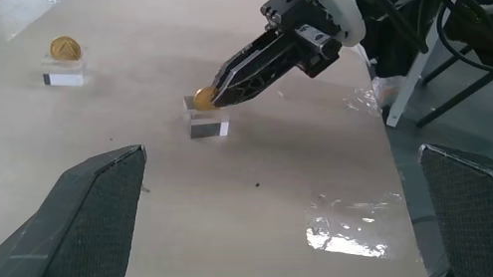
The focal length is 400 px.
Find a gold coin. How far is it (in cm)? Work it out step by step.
Pixel: (64, 47)
Edge pixels: (50, 48), (80, 48)
Span in pixels = 80 − 50 = 30 px
Actual span ≈ 2.2 cm
Depth = focal length × actual span / span in pixels = 400 × 2.2 / 30 = 29.3 cm
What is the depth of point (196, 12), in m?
0.455
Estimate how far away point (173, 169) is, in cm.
25.4
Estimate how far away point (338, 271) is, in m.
0.213
